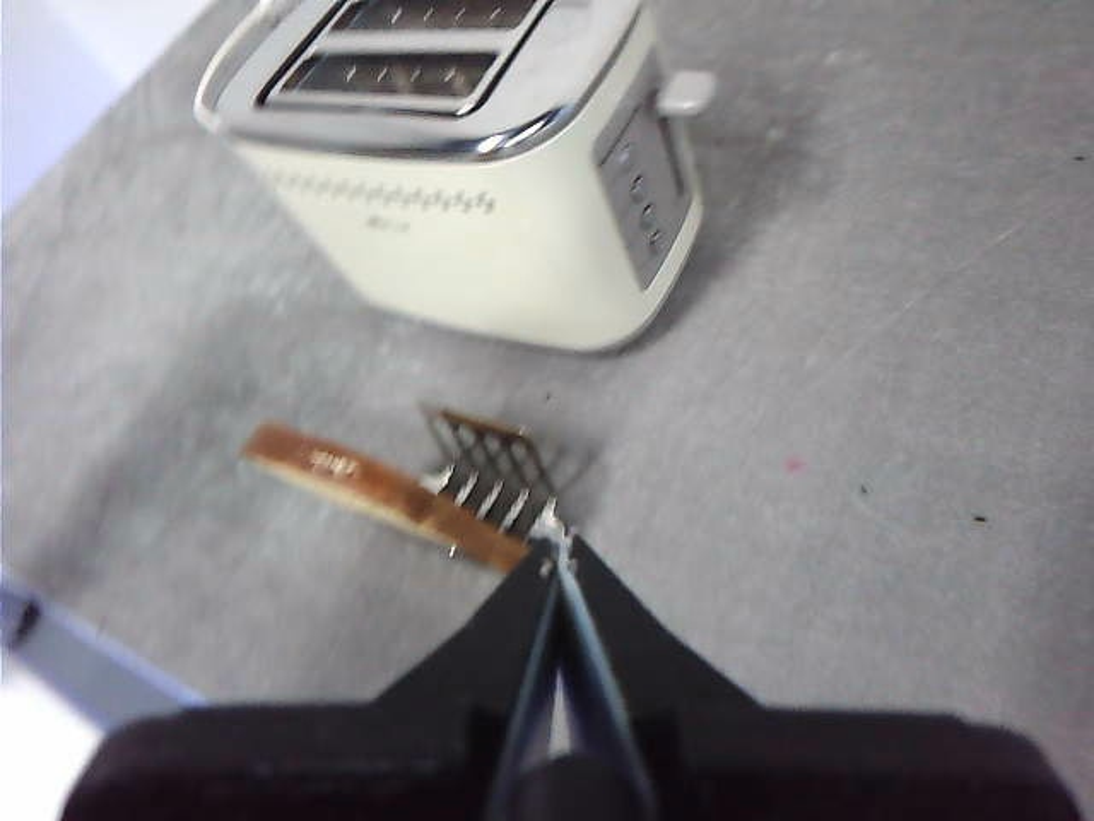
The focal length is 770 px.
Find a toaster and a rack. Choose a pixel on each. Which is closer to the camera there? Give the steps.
Toaster: at (479, 206), depth: about 38.1 cm
Rack: at (482, 466), depth: about 47.4 cm
Compare the depths: 38.1 < 47.4
Answer: toaster
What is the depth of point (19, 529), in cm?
58.0
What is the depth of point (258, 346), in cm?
60.4
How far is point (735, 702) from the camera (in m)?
0.08
